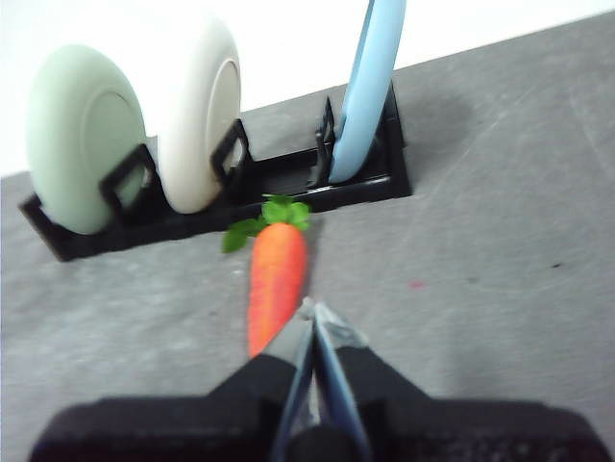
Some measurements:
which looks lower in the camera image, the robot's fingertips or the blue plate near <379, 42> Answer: The robot's fingertips are lower in the camera image.
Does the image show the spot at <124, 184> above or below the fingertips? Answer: The spot at <124, 184> appears above the fingertips in the image.
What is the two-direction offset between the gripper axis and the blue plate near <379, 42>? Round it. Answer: Move 2 in right and 3 in up.
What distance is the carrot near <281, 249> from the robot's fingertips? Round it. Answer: My estimate: 8 in.
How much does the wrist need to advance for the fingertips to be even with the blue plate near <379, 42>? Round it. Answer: About 9 in.
